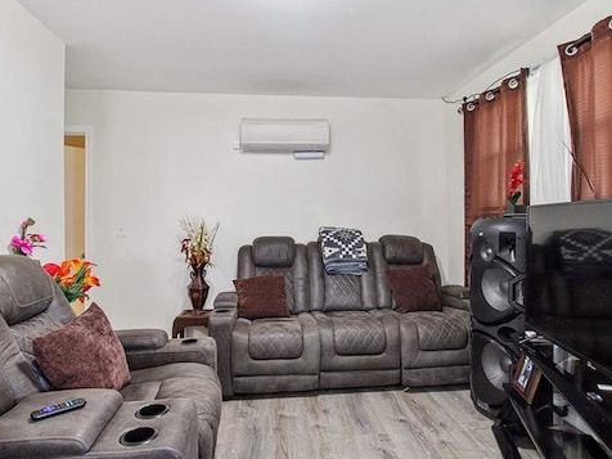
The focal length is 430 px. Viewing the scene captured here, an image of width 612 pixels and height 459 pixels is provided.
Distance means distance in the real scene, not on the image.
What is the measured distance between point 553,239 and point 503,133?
154 centimetres

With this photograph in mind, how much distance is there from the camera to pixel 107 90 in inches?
162

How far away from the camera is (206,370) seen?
89.9 inches

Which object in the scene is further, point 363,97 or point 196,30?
point 363,97

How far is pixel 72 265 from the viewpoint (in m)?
2.47

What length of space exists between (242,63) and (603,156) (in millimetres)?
2545

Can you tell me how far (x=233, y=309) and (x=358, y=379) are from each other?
1.11 meters

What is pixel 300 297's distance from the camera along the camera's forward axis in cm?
383

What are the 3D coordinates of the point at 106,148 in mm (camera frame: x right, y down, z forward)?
(-1873, -757, 4096)

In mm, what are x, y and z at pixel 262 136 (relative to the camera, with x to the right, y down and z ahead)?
(-400, -866, 4053)

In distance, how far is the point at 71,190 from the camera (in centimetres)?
497

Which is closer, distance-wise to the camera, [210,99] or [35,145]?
[35,145]

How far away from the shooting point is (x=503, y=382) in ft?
8.30

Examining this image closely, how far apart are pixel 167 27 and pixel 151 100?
4.93 feet

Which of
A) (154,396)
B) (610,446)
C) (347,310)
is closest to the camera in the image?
(610,446)

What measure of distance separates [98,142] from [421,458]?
3761mm

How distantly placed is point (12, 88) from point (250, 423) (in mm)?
2380

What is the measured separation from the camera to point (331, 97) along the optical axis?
4.31m

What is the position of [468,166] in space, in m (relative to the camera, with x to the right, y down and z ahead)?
(1.46, -0.56, 3.79)

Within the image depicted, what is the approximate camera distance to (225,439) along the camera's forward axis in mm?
2485

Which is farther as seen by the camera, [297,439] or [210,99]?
[210,99]

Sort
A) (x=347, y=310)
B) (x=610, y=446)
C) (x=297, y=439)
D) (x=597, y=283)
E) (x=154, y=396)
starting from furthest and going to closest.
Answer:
(x=347, y=310) > (x=297, y=439) > (x=154, y=396) > (x=597, y=283) > (x=610, y=446)

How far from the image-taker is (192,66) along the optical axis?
3.46 m
